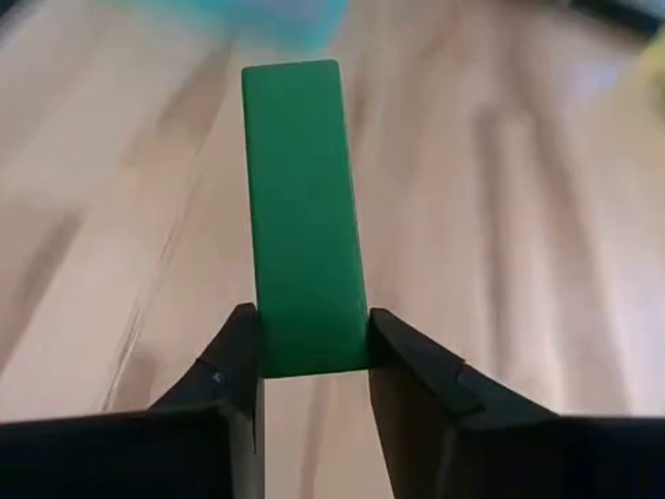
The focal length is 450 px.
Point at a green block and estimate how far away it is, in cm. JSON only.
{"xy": [306, 250], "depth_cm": 9.9}
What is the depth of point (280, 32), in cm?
31.1
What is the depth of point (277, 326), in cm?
9.5
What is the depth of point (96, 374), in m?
0.178
